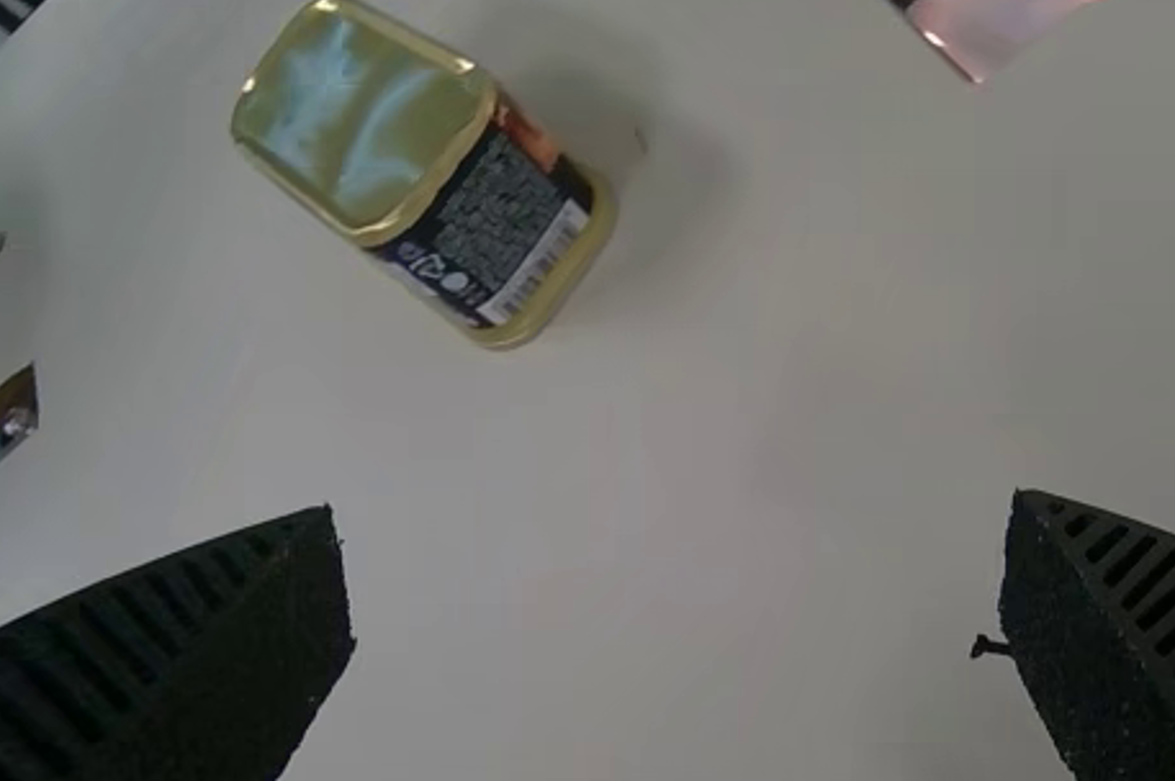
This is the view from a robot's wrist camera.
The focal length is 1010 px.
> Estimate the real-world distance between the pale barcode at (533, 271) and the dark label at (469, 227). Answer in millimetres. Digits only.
23
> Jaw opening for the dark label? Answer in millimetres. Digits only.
46
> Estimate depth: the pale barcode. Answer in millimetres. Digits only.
254
